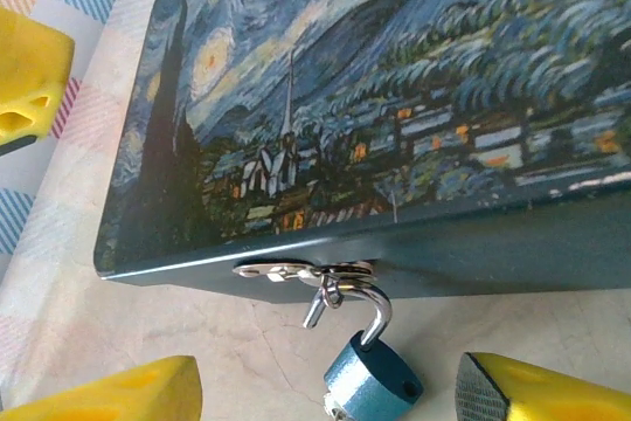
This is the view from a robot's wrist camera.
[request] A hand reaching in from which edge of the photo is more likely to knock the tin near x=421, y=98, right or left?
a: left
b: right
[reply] b
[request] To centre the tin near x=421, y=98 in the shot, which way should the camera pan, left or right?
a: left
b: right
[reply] b
